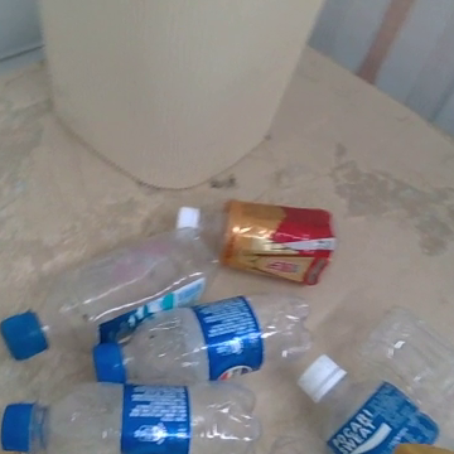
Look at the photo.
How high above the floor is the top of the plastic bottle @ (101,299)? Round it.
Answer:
Measured up from the floor, the highest point of the plastic bottle @ (101,299) is at 5 cm.
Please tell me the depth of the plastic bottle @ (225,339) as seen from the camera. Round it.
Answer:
Looking through the camera, the plastic bottle @ (225,339) is about 33 cm away.
